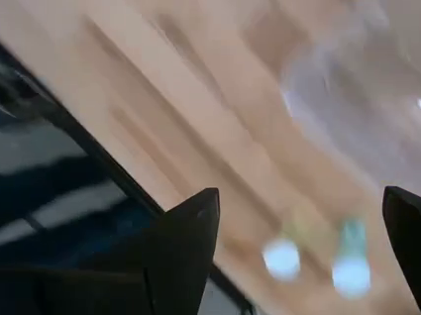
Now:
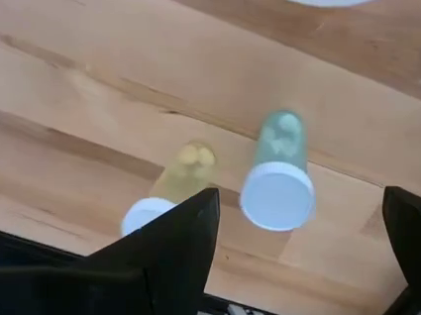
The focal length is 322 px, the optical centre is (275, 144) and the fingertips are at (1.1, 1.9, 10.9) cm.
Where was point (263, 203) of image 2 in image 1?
[344, 270]
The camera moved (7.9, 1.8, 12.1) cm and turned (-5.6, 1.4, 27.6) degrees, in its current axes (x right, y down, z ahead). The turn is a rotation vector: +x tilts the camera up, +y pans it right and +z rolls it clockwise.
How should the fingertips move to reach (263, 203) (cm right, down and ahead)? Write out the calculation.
Match in image 1: (344, 270)
Lens distortion: small
Without the rotation = (344, 270) rotated by (5.6, -1.4, -27.6) degrees = (376, 193)
Parallax in x = 376 − 263 = 113 px
Pixels from centre = 376 − 275 = 101 px
Depth = (focal length × move right − pixels from centre × move ahead) / parallax = (322 × 7.9 − 101 × 12.1) / 113 = (2543.8 − 1222.1) / 113 = 1321.7 / 113 = 11.7 cm
Right of the camera = (x − centre x) × depth / focal length = (263 − 275) × 11.7 / 322 = -0.4 cm
Down from the camera = (y − centre y) × depth / focal length = (203 − 144) × 11.7 / 322 = 2.1 cm
Offset = (right, down, depth) − fingertips = (-0.4, 2.1, 11.7) − (1.1, 1.9, 10.9) = (-1.5, 0.2, 0.8) cm
Between the fingers? maybe
